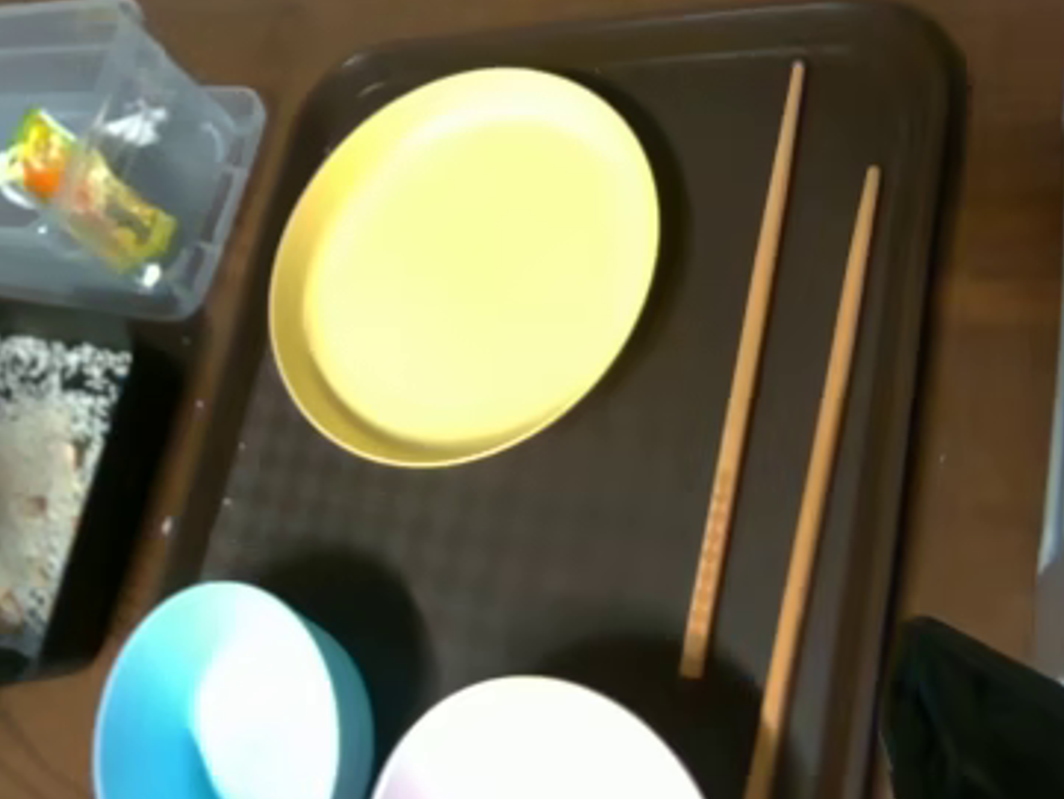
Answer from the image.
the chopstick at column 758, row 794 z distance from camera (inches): 11.9
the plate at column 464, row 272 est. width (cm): 18.5
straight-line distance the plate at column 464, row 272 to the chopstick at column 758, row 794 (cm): 23.0
